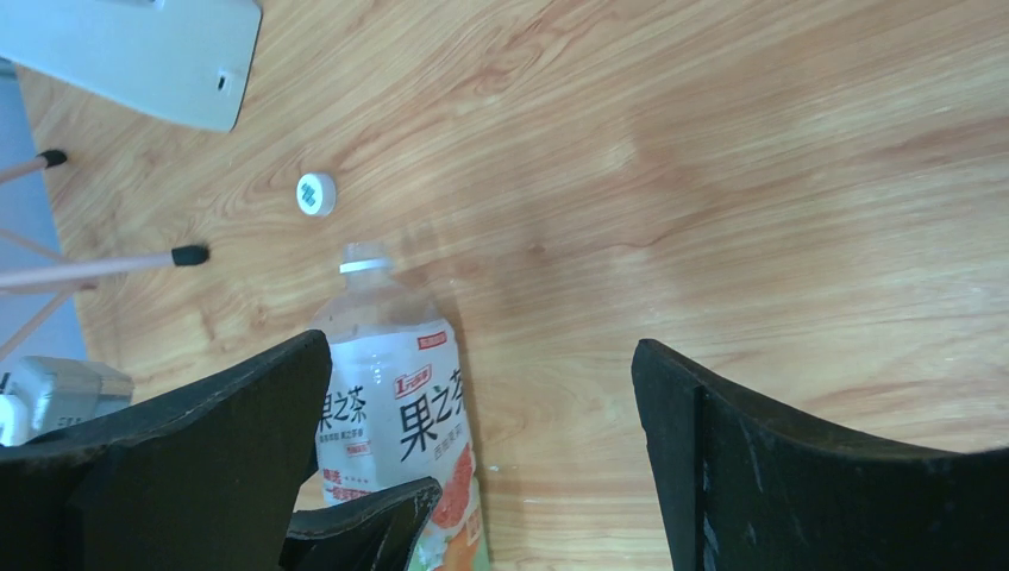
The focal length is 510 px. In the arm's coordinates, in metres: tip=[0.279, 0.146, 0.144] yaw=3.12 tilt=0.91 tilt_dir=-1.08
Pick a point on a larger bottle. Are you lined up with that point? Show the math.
Larger bottle: pixel (394, 439)
Spot straight below the gripper: (629, 291)
Gap right in the picture: about -0.101 m
Gap up in the picture: about -0.077 m
Picture right, in the arm's axes = (cos(yaw), sin(yaw)) = (cos(3.12), sin(3.12)) = (-1.000, 0.022)
Picture up, in the arm's axes = (-sin(yaw), cos(yaw)) = (-0.022, -1.000)
Move = gap right * picture right + gap up * picture up = -0.101 * (-1.000, 0.022) + (-0.077) * (-0.022, -1.000) = (0.103, 0.075) m
New position = tip + move = (0.279, 0.146) + (0.103, 0.075) = (0.382, 0.221) m
Distance to move = sqrt(0.103^2 + 0.075^2) = 0.127 m
Lined up (within 0.02 m)? 0.127 >= 0.02, so no
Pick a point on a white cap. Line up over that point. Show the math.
White cap: pixel (317, 184)
Spot straight below the gripper: (629, 291)
Gap right in the picture: about -0.220 m
Gap up in the picture: about 0.062 m
Picture right, in the arm's axes = (cos(yaw), sin(yaw)) = (cos(3.12), sin(3.12)) = (-1.000, 0.022)
Picture up, in the arm's axes = (-sin(yaw), cos(yaw)) = (-0.022, -1.000)
Move = gap right * picture right + gap up * picture up = -0.220 * (-1.000, 0.022) + 0.062 * (-0.022, -1.000) = (0.219, -0.067) m
New position = tip + move = (0.279, 0.146) + (0.219, -0.067) = (0.498, 0.079) m
Distance to move = sqrt(0.219^2 + (-0.067)^2) = 0.229 m
Already lined up (within 0.02 m)? 0.229 >= 0.02, so no
